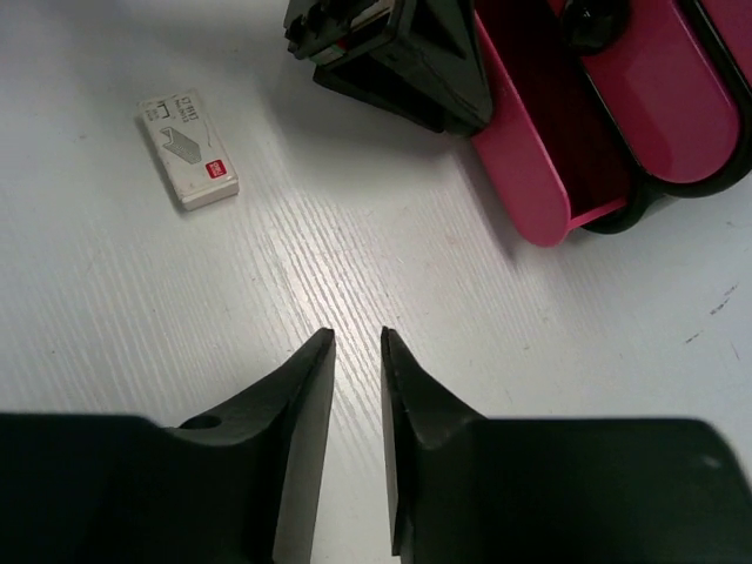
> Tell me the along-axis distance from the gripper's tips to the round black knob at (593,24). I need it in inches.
Approximately 5.6 inches.
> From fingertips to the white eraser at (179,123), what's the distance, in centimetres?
About 15.6 centimetres from the white eraser at (179,123).
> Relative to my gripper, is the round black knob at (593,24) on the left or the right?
The answer is right.
